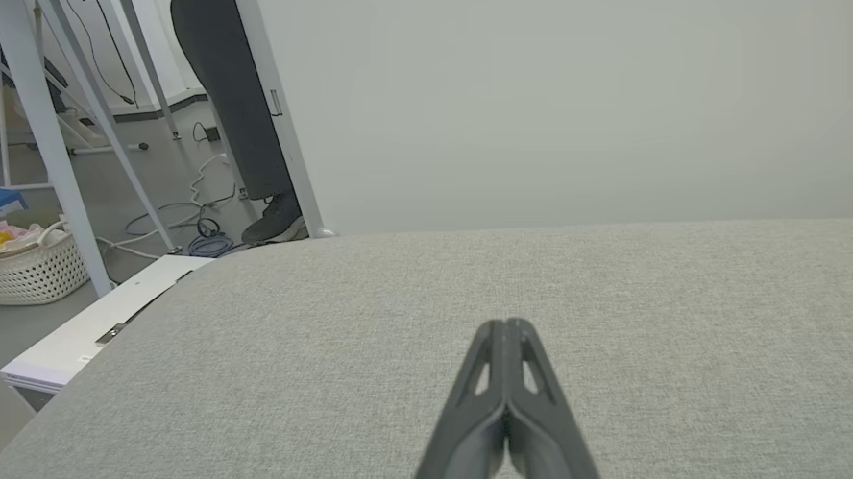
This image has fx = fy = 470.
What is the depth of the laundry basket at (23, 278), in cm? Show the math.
True span ≈ 13.6 cm
Opposite edges: (11, 252), (34, 303)
Apparent span = √((34 − 11)² + (303 − 252)²) = 56 px
Distance from the camera = focal length × true span ÷ apparent span = 470 × 13.6 ÷ 56 = 114.1 cm
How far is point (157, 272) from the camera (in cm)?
86.5
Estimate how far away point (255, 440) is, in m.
0.271
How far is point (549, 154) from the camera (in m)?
0.663
